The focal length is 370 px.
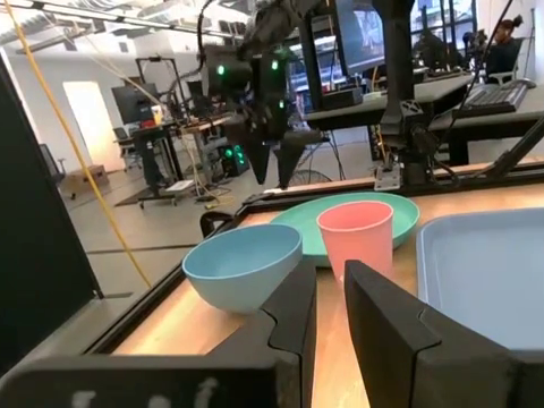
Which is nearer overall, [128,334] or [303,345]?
[303,345]

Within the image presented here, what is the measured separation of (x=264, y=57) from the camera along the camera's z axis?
55.5 cm

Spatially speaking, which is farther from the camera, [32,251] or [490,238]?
[32,251]

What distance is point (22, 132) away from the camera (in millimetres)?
2395

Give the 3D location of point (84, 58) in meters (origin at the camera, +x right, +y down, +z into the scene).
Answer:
(-2.611, -2.034, 5.250)

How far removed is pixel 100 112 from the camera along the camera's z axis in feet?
17.309

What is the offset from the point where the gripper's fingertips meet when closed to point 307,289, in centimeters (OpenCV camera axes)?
(-0.8, -0.1, -2.5)

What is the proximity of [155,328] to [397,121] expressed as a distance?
533mm

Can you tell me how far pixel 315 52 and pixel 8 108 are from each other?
205.3 cm

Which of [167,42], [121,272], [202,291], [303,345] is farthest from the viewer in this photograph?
[167,42]

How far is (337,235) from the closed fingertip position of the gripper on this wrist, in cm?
27.0

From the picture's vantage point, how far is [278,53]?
22.05 inches

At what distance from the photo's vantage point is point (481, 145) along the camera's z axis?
1058 mm

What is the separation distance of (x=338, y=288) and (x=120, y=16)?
5548 mm

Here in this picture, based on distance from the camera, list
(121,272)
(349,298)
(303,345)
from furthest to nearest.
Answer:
1. (121,272)
2. (349,298)
3. (303,345)

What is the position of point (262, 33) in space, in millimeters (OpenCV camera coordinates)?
(-13, -246, 532)

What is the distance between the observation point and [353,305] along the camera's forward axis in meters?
0.092

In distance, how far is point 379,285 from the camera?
3.33 inches

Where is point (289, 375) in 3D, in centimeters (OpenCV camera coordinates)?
(0.2, 2.2, 4.6)

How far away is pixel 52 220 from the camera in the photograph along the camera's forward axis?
8.335 ft

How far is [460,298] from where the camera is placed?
1.285 ft

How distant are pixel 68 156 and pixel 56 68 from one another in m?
1.172

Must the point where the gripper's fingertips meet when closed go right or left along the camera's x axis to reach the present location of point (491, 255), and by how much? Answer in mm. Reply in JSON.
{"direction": "right", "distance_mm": 268}

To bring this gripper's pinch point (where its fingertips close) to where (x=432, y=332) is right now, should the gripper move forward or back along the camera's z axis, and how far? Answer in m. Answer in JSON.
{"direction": "back", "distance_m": 0.047}

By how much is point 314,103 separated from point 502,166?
788mm

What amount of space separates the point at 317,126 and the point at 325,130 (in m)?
0.034

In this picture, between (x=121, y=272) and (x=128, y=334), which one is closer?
(x=128, y=334)
